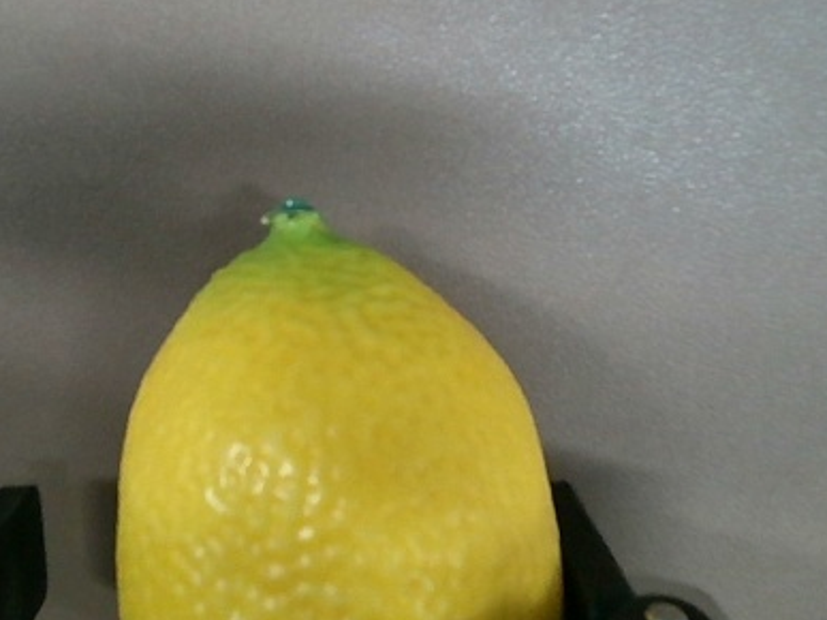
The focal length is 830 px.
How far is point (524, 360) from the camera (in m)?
0.15
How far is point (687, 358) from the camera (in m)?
0.15
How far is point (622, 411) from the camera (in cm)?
15.0
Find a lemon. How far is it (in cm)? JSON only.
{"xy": [340, 522], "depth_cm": 9.6}
